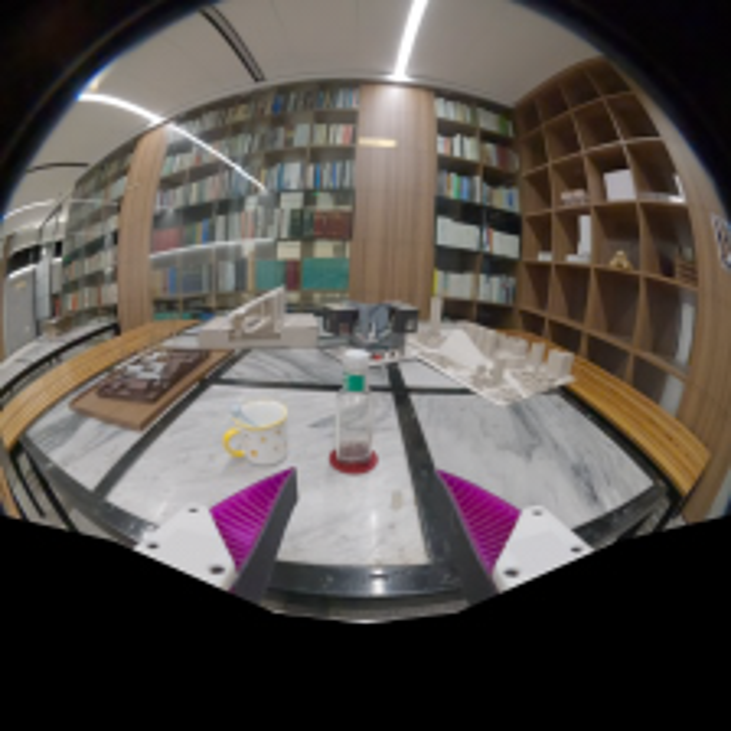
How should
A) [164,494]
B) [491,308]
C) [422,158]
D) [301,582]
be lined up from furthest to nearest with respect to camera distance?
1. [491,308]
2. [422,158]
3. [164,494]
4. [301,582]

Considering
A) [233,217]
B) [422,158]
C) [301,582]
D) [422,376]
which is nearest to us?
[301,582]

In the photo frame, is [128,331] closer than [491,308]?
Yes

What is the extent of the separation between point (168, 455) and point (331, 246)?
2359mm

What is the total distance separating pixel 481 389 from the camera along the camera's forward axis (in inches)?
32.70

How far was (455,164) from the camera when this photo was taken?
2.232 meters

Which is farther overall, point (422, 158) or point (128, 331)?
point (422, 158)

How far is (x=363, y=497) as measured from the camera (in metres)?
0.419

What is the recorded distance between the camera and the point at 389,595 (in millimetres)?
251

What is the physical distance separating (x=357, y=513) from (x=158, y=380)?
679 mm

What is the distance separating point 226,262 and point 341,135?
5.491 ft

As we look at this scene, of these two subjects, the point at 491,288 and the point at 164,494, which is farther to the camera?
the point at 491,288

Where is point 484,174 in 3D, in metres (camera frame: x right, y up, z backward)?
(1.257, 2.012, -2.319)

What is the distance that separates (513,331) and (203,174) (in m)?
3.622

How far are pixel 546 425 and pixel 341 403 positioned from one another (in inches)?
21.60

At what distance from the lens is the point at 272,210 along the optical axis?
229.0cm

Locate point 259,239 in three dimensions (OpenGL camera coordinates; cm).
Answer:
(-100.4, 117.7, -237.9)

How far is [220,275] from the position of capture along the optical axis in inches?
97.46

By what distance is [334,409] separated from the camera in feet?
2.275

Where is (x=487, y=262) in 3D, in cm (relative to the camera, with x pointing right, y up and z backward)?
(127.4, 106.5, -265.8)

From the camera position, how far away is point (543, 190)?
2109 mm

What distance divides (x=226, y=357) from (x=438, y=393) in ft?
2.578

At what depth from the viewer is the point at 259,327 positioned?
113.2 centimetres
